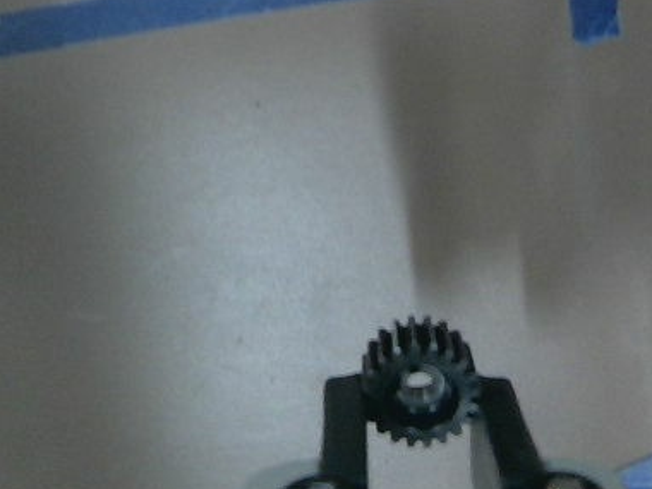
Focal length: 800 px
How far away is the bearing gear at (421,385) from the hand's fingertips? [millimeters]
12 mm

